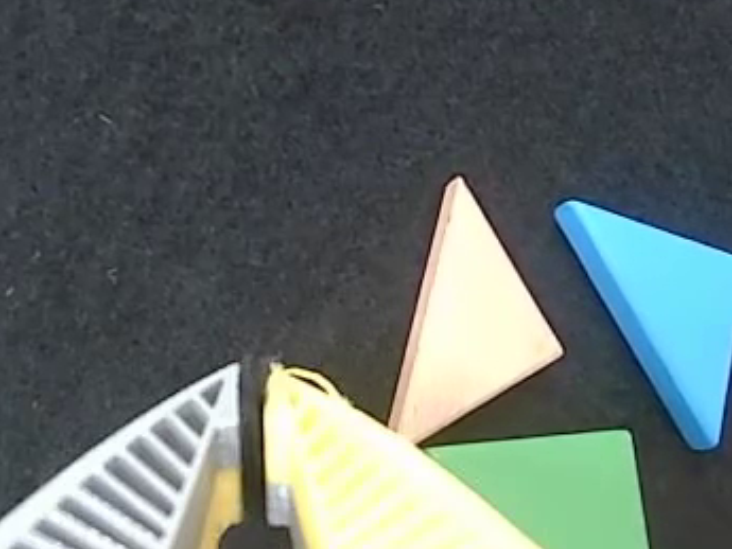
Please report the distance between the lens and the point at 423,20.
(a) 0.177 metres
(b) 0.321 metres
(a) 0.177 metres

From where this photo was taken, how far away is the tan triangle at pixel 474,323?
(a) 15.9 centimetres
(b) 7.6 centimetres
(a) 15.9 centimetres

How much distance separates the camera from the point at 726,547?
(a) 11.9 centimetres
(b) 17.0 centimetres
(b) 17.0 centimetres

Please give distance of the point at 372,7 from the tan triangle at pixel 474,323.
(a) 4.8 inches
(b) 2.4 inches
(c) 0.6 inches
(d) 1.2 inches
(b) 2.4 inches

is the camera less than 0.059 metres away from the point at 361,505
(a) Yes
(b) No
(b) No

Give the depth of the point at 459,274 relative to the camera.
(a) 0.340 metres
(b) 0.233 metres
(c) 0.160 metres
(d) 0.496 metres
(c) 0.160 metres

